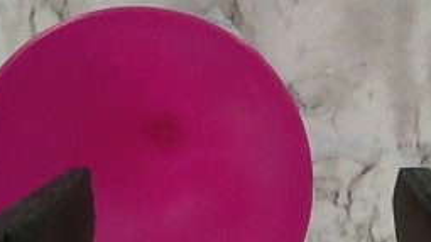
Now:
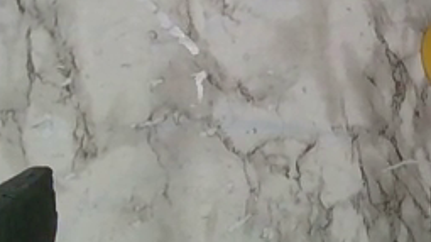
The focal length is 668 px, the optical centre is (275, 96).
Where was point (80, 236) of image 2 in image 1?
out of view
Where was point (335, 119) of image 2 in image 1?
[404, 134]
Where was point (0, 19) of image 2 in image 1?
out of view
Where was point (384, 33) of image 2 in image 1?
out of view
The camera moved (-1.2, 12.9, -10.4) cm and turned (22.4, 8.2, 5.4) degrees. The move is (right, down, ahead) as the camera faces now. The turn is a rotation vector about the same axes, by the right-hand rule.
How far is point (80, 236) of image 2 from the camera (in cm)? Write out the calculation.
Match in image 1: out of view, so can't triangulate
Depth ≈ 35.4 cm
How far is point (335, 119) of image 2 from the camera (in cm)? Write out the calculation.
Match in image 1: (404, 134)
Lens distortion: small
Without the rotation = (404, 134) rotated by (-22.4, -8.2, -5.4) degrees = (330, 404)
Parallax in y = 404 − 119 = 285 px
Pixels from centre = 404 − 96 = 308 px
Depth = (focal length × move down − pixels from centre × move ahead) ÷ parallax = (668 × 12.9 − 308 × (-10.4)) ÷ 285 = (8617.2 − (-3203.2)) ÷ 285 = 11820.4 ÷ 285 = 41.5 cm
